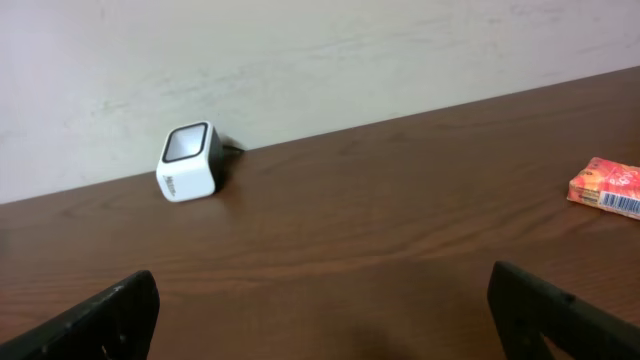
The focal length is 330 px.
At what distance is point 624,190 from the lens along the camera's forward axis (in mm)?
295

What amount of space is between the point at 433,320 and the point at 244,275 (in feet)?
0.646

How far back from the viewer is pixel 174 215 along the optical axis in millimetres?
499

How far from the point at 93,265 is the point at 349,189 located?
1.181 feet

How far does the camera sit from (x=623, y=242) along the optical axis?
0.275 meters

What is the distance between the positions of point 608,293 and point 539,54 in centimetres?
45.3

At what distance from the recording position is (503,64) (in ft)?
1.819

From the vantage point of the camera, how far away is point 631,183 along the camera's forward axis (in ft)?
0.974

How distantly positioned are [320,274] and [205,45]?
0.429m

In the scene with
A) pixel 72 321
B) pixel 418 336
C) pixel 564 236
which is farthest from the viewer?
pixel 564 236

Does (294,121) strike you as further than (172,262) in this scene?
Yes

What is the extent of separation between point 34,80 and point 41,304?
1.347 feet

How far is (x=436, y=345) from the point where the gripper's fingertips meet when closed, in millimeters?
194

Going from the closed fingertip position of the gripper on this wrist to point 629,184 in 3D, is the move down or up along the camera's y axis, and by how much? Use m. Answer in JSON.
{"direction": "up", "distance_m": 0.029}

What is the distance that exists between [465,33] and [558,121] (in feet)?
0.654

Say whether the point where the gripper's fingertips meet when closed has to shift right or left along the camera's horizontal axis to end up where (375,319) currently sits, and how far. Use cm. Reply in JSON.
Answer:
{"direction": "right", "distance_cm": 4.9}

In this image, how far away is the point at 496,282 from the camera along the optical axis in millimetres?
92

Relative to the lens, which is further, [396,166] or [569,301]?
[396,166]

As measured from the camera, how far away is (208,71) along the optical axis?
0.563 metres

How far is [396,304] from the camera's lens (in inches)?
11.00

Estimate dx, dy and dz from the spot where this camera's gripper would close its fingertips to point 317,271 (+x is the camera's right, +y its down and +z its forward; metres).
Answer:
(0.001, 0.061, 0.239)

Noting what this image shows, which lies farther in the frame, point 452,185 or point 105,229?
point 105,229

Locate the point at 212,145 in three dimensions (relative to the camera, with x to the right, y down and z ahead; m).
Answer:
(-0.173, -0.055, 0.536)

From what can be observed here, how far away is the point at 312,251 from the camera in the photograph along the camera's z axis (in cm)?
36.0

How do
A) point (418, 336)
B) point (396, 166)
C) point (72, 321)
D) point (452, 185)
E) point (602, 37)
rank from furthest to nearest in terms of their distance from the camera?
point (602, 37) → point (396, 166) → point (452, 185) → point (418, 336) → point (72, 321)

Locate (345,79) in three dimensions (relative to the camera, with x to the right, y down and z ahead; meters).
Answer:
(0.050, -0.174, 0.569)

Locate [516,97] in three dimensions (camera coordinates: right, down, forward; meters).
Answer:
(0.346, -0.141, 0.559)
